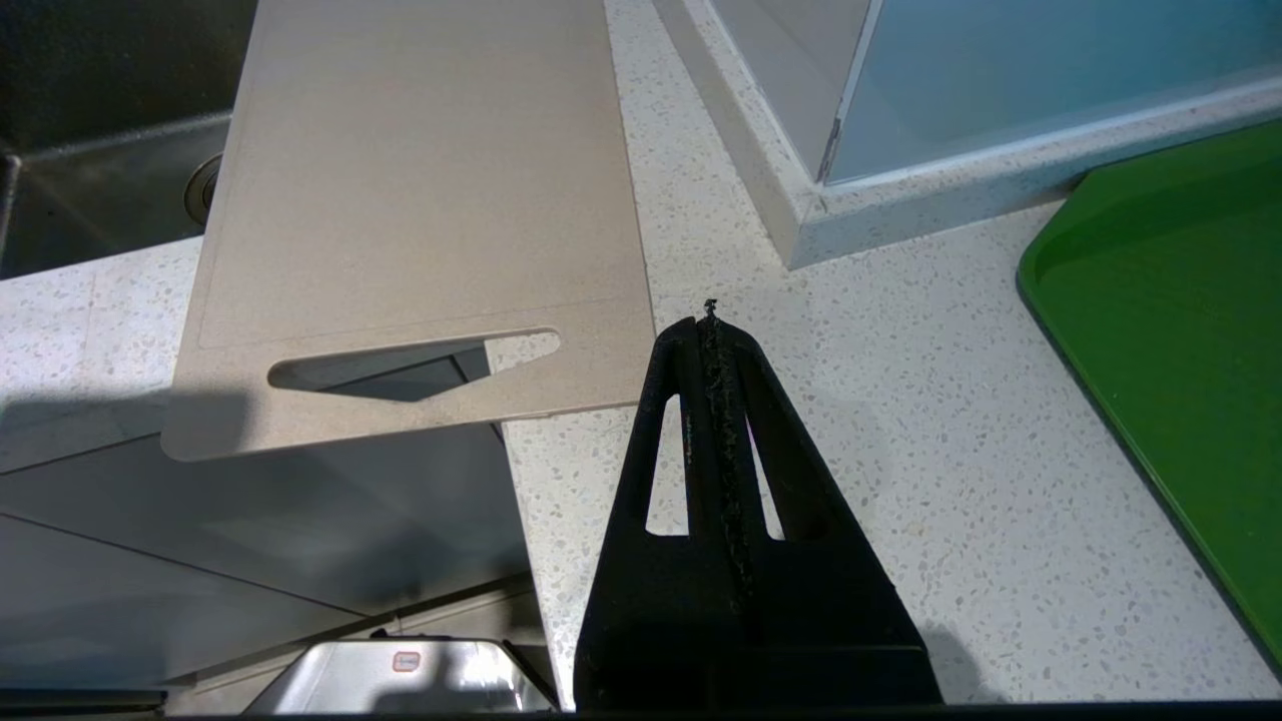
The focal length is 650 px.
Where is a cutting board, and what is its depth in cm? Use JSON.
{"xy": [420, 201], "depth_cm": 38.6}
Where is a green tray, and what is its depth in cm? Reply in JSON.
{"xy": [1172, 329], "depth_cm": 33.6}
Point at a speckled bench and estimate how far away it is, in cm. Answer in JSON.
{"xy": [901, 422], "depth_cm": 31.8}
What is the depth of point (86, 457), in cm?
37.5
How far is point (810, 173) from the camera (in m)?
0.323
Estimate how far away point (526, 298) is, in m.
0.354
